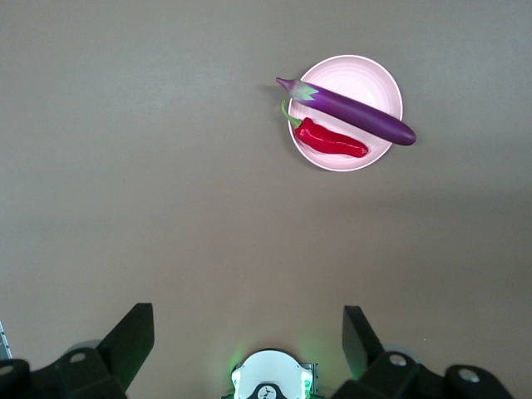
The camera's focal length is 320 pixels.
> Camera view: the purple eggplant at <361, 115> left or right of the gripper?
right
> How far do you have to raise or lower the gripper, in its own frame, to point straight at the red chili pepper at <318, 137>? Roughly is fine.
up 14 cm
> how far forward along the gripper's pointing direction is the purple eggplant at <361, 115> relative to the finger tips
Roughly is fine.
38 cm
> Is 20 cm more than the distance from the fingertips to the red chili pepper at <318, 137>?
no
